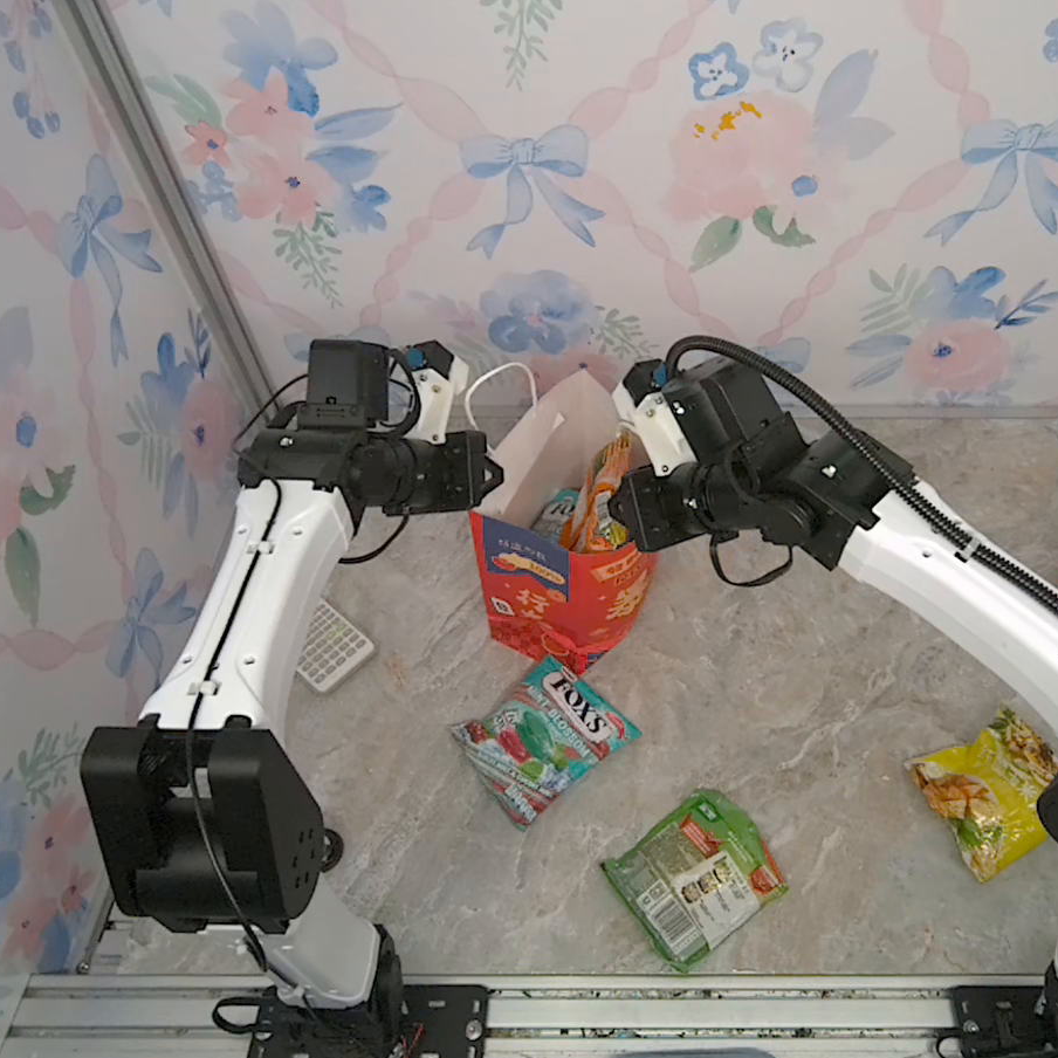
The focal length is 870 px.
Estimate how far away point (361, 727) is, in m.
0.939
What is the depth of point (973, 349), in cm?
119.2
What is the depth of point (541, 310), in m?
1.147
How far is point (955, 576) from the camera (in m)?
0.513
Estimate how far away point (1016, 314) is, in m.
1.152
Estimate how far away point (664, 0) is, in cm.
86.4
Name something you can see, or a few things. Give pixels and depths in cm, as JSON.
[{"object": "white scientific calculator", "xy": [334, 645], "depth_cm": 98.2}]
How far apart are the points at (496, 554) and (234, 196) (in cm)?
55.5
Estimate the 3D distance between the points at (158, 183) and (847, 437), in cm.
83.7
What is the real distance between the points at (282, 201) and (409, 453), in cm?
49.4
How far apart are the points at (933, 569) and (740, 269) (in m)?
0.667
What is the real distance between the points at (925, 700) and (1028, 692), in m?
0.466
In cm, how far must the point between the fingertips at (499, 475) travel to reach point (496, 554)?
7.6
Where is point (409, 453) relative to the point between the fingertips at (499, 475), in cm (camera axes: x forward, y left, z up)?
-13.2, 5.2, 1.4
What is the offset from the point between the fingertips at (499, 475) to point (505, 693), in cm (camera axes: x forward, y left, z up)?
11.9, 1.3, -23.5
